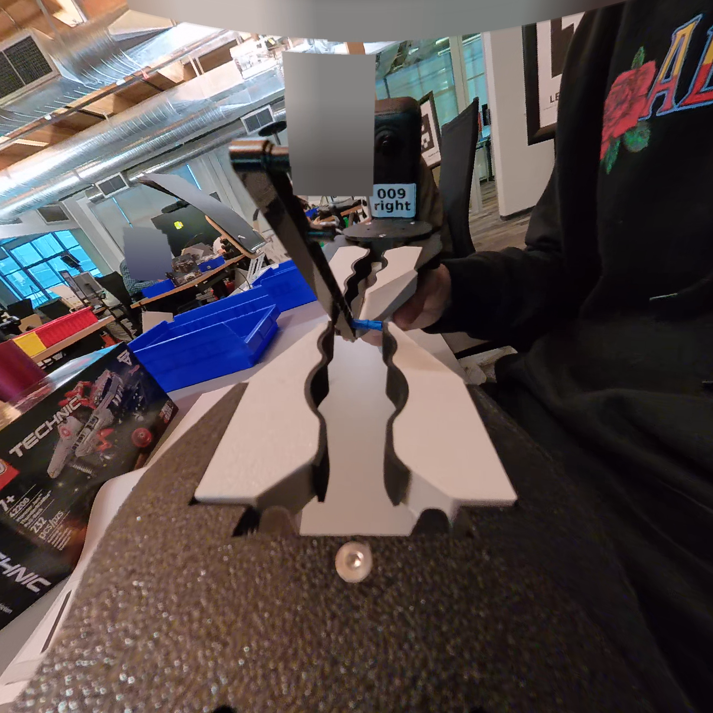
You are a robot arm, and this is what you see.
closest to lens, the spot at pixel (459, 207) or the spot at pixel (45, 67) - The spot at pixel (459, 207)
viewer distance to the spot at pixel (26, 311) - 3.752 m
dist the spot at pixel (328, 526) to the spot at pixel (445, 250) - 1.097 m
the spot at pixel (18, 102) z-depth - 2.768 m
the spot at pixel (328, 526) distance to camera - 0.240 m
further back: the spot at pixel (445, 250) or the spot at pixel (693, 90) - The spot at pixel (445, 250)
